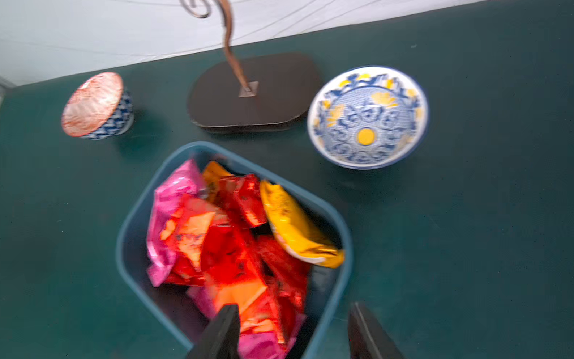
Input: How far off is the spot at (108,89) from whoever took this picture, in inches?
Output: Roughly 17.0 in.
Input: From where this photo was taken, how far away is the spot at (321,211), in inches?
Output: Depth: 9.5 in.
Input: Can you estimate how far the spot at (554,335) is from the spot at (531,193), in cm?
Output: roughly 12.3 cm
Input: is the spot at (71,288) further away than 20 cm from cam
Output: Yes
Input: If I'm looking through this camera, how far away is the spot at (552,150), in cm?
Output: Roughly 27.1 cm from the viewpoint.
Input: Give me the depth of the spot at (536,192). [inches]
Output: The spot at (536,192) sits about 10.2 in away.
